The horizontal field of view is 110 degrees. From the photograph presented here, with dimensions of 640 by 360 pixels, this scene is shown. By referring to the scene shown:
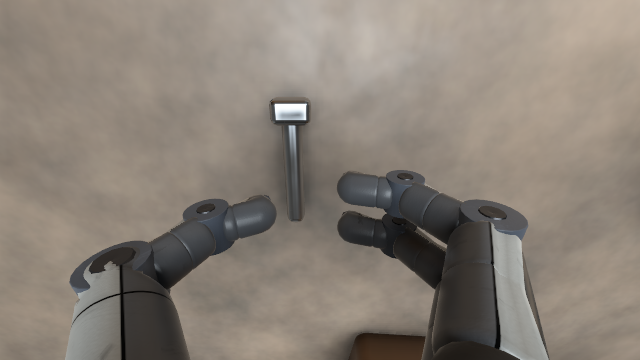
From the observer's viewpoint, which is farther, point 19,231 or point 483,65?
point 19,231

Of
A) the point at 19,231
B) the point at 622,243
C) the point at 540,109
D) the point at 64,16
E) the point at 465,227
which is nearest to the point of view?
the point at 465,227

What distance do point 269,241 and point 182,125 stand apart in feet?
0.483

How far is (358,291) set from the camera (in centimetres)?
29.8

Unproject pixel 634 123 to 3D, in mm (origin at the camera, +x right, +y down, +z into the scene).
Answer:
(297, -53, 215)

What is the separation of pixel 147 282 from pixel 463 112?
9.66 inches

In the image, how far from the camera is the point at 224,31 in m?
0.175

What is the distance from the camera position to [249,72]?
18.7cm

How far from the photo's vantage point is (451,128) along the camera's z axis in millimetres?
212

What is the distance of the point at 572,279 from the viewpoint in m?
0.300

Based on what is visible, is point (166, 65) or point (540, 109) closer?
point (166, 65)

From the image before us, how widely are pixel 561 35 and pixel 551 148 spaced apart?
100 mm

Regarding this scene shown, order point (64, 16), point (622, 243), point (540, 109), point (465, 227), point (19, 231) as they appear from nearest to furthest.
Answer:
point (465, 227) < point (64, 16) < point (540, 109) < point (19, 231) < point (622, 243)

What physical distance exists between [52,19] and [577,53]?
413 mm

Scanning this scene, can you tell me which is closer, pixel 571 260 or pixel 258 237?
pixel 258 237

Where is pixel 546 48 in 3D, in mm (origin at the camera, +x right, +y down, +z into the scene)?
(186, -108, 186)

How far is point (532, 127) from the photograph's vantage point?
213mm

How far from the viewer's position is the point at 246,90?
0.193 m

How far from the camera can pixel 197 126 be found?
0.204 m

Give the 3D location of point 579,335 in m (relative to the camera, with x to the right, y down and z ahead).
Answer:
(0.403, 0.241, 0.353)

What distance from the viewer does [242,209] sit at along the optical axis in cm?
10.0

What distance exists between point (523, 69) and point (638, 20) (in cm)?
8.7

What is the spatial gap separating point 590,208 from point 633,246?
0.100 metres
